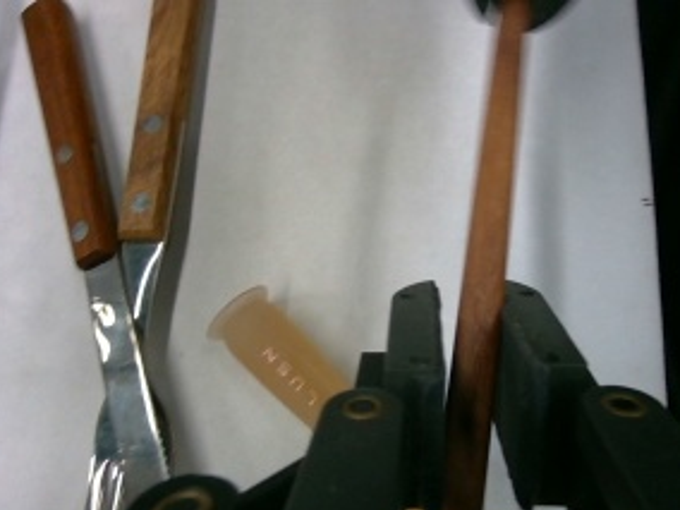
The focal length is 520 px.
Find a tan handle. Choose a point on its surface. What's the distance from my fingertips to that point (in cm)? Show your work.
Where the fingertips would meet: pixel (463, 322), depth ≈ 11.4 cm
Tan handle: pixel (58, 41), depth ≈ 17.0 cm
Ahead = object depth - fingertip depth = 17.0 - 11.4 = 5.6 cm
Right of the fingertips ≈ -12.8 cm
Down from the fingertips ≈ -8.9 cm
Straight-line distance = sqrt(ahead^2 + right^2 + down^2) = sqrt(5.6^2 + (-12.8)^2 + (-8.9)^2) = 16.6 cm
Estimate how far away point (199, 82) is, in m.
0.177
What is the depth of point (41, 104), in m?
0.166
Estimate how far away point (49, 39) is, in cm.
16.9
